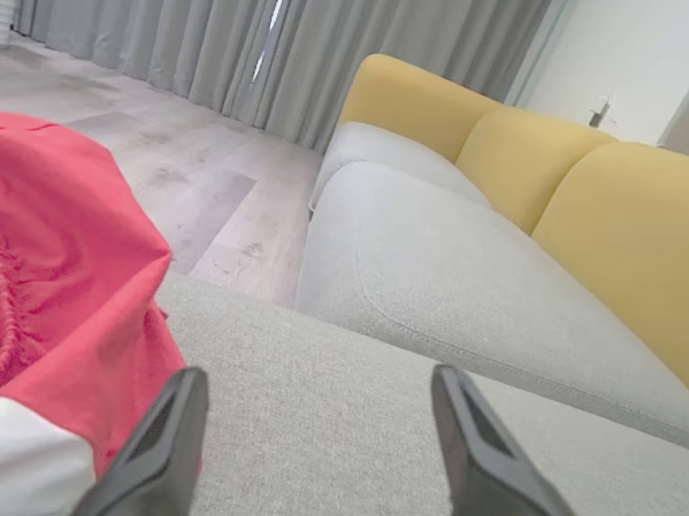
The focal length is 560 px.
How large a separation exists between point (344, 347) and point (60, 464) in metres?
0.277

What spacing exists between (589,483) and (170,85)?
3.794 metres

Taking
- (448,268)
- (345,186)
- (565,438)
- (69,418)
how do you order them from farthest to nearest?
(345,186) → (448,268) → (565,438) → (69,418)

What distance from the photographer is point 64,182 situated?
225 mm

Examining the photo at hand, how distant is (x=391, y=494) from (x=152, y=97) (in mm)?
3384

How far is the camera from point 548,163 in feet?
5.974

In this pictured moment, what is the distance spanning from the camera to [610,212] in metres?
1.380

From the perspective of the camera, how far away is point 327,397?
34.2 cm

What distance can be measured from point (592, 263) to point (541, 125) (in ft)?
2.876

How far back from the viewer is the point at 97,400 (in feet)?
0.588

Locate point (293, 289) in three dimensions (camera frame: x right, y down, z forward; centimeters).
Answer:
(-13.8, 8.6, 153.8)

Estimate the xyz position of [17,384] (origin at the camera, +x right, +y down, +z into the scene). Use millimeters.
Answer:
(-101, 38, 164)

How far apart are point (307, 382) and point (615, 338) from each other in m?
0.676

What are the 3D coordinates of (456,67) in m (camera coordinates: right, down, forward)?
(0.692, -1.178, 3.730)

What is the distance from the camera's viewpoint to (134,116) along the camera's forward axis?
2.679 metres

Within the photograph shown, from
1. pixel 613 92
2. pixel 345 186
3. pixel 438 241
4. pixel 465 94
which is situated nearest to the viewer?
pixel 438 241

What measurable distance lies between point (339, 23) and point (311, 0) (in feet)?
0.704

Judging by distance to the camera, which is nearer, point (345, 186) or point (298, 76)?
point (345, 186)

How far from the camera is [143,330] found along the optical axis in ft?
0.852

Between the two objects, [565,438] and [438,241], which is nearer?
[565,438]

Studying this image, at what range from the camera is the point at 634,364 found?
78.6cm

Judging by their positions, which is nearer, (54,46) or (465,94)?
(465,94)

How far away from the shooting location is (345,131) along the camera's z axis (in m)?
2.417
